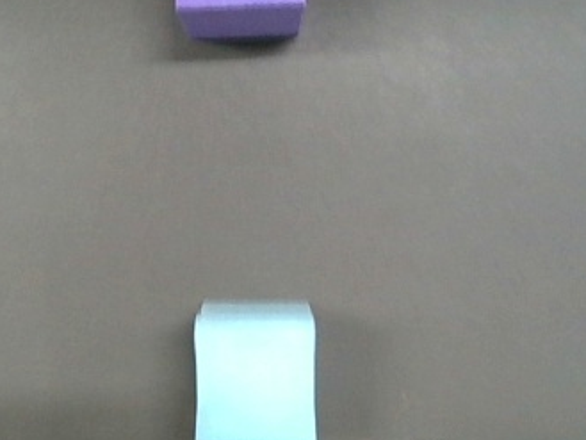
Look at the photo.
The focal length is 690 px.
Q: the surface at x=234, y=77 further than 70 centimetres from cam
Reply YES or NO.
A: NO
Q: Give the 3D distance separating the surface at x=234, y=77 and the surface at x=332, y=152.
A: About 6.9 centimetres.
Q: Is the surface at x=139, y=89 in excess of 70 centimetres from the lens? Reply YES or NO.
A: NO
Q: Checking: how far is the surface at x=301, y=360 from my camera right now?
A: It's 34.2 centimetres away.
